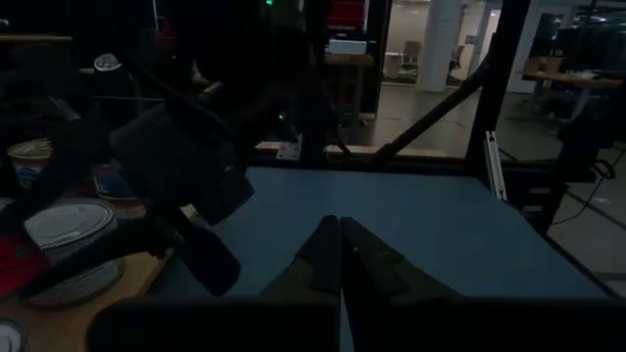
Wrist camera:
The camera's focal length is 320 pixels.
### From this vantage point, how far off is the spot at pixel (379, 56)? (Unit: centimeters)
345.5

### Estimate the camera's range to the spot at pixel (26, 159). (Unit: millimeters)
356

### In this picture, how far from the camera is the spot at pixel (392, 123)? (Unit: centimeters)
348.3

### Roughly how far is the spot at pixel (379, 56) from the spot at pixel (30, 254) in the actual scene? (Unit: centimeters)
365.5

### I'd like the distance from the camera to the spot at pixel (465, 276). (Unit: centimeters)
39.9

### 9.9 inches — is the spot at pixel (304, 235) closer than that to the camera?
no

